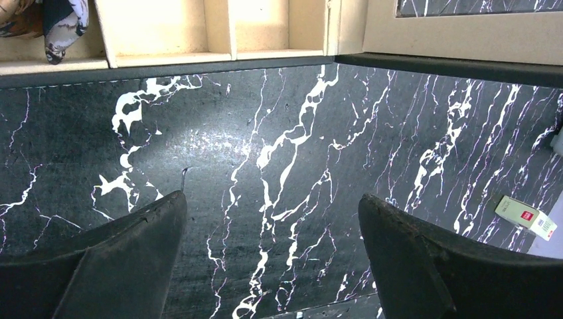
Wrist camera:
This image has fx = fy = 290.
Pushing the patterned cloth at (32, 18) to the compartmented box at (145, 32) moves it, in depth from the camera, farther
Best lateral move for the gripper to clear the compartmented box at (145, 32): right.
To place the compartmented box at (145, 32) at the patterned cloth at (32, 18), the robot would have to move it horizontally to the left in the image.
